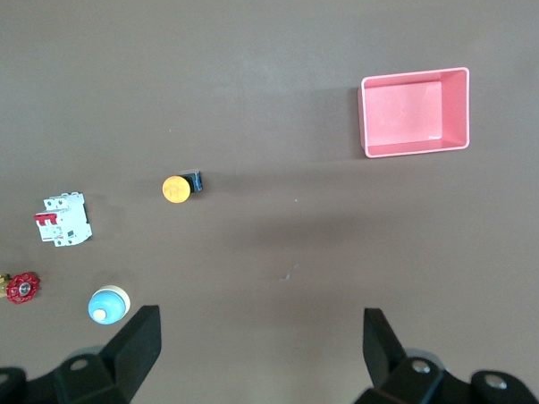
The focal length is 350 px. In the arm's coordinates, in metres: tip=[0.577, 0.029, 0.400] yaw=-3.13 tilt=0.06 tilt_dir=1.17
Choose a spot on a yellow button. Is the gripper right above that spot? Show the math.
Yellow button: at (175, 185)
Where the gripper would land: (285, 184)
Error right in the picture ~ -0.152 m
Error up in the picture ~ 0.014 m
Picture right, in the arm's axes = (cos(yaw), sin(yaw)) = (cos(-3.13), sin(-3.13)) = (-1.000, -0.012)
Picture up, in the arm's axes = (-sin(yaw), cos(yaw)) = (0.012, -1.000)
Move = error right * picture right + error up * picture up = -0.152 * (-1.000, -0.012) + 0.014 * (0.012, -1.000) = (0.152, -0.012) m
Target = tip + move = (0.577, 0.029) + (0.152, -0.012) = (0.729, 0.017) m
Length of the move = sqrt(0.152**2 + (-0.012)**2) = 0.152 m
Lined up (within 0.02 m)? 0.152 >= 0.02, so no
